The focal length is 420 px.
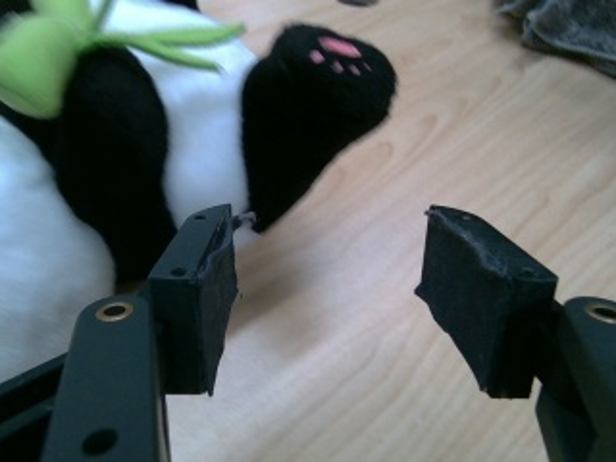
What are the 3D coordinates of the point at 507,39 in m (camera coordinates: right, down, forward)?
(0.178, -0.172, 0.381)

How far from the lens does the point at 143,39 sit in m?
0.128

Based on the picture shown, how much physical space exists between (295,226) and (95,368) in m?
0.182

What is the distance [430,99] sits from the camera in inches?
12.46

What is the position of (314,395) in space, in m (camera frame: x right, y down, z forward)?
(0.003, 0.072, 0.183)

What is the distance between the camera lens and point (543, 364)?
74 mm

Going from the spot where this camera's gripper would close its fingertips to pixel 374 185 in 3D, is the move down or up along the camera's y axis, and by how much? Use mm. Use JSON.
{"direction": "up", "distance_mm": 30}

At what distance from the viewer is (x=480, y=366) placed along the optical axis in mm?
81

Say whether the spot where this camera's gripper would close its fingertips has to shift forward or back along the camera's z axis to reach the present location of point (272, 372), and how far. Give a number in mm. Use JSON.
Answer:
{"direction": "forward", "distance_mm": 75}

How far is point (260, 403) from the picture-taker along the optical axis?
178 mm

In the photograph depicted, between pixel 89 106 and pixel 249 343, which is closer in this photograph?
pixel 89 106

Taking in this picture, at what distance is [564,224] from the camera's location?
25.7 cm

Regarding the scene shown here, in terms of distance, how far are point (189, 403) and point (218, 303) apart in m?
0.114

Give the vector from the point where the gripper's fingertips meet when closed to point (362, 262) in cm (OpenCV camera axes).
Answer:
(2.4, 1.5, 11.4)

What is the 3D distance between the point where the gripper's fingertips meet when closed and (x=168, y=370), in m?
0.053

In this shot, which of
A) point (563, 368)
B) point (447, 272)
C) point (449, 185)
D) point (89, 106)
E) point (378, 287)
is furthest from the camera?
point (449, 185)

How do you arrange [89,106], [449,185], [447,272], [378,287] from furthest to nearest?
1. [449,185]
2. [378,287]
3. [89,106]
4. [447,272]

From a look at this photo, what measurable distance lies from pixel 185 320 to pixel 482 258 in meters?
0.056

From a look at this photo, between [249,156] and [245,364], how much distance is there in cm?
9.3

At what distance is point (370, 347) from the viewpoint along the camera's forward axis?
0.198 metres

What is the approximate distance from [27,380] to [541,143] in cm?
32.6

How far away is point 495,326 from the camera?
76 millimetres

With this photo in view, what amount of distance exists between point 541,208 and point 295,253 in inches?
6.19

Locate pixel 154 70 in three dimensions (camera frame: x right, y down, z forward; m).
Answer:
(-0.053, -0.055, 0.140)

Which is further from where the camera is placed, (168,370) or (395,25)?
(395,25)

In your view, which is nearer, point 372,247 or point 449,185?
point 372,247

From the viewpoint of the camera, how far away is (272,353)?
192 millimetres
